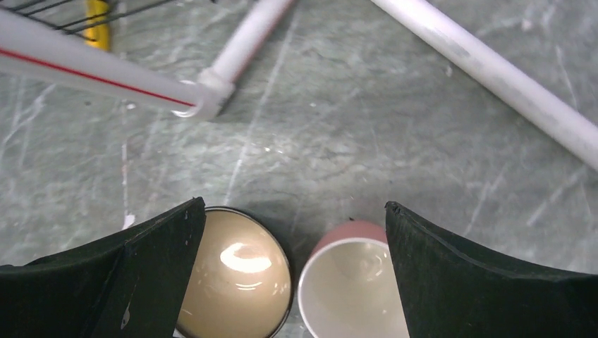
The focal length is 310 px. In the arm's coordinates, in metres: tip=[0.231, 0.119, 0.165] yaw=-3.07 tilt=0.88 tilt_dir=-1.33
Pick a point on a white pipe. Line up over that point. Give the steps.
White pipe: at (570, 128)
Where the gripper would land: (330, 185)
Error right in the picture ~ 0.196 m
Error up in the picture ~ 0.050 m
Picture right, in the arm's axes = (cos(yaw), sin(yaw)) = (cos(-3.07), sin(-3.07)) = (-0.997, -0.072)
Picture up, in the arm's axes = (-sin(yaw), cos(yaw)) = (0.072, -0.997)
Move = error right * picture right + error up * picture up = 0.196 * (-0.997, -0.072) + 0.050 * (0.072, -0.997) = (-0.192, -0.064) m
Target = tip + move = (0.231, 0.119) + (-0.192, -0.064) = (0.039, 0.055) m
Distance to move = sqrt((-0.192)**2 + (-0.064)**2) = 0.202 m
Lined up before the move (within 0.02 m)? 0.202 >= 0.02, so no
